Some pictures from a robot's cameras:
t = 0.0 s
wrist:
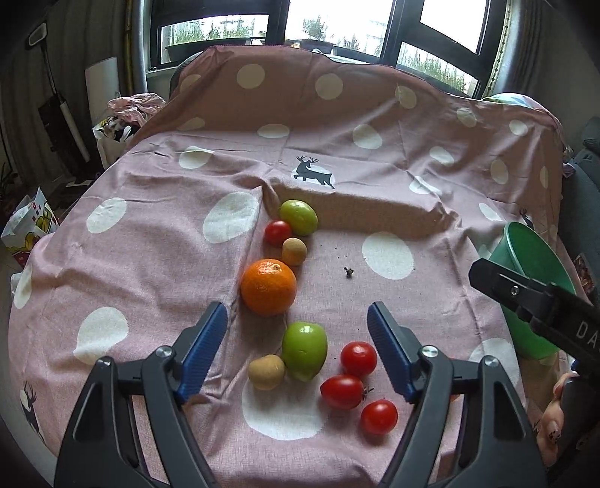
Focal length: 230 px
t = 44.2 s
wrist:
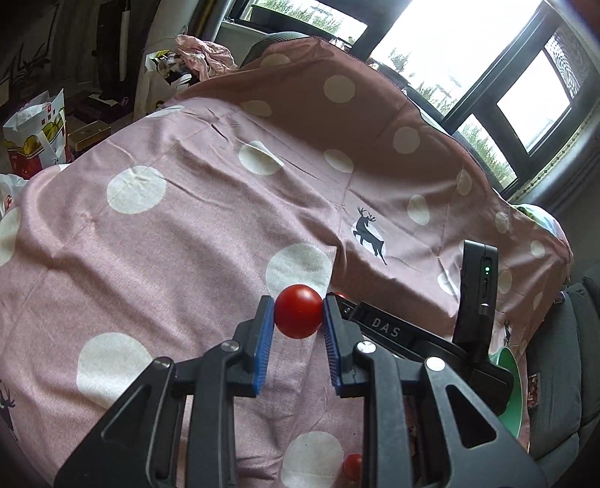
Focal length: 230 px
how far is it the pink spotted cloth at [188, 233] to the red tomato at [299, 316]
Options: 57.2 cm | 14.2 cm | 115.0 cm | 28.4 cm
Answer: 14.2 cm
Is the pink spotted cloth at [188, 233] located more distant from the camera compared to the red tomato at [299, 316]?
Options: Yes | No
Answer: Yes
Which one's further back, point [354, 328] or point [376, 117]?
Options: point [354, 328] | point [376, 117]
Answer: point [376, 117]
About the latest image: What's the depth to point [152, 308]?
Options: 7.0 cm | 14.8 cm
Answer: 14.8 cm
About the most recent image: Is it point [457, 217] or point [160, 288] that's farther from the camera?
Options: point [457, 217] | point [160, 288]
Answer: point [457, 217]
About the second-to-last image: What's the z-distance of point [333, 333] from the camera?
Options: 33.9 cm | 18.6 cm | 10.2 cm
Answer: 18.6 cm
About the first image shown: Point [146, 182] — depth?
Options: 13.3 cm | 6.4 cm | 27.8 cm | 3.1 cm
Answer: 27.8 cm
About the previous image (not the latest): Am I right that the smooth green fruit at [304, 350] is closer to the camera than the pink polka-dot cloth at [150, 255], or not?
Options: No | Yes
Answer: Yes
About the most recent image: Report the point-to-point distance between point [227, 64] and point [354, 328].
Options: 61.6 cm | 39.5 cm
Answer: 61.6 cm
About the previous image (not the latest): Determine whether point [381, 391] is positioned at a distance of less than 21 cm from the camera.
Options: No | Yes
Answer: Yes
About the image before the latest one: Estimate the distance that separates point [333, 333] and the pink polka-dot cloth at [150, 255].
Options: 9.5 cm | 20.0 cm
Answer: 20.0 cm
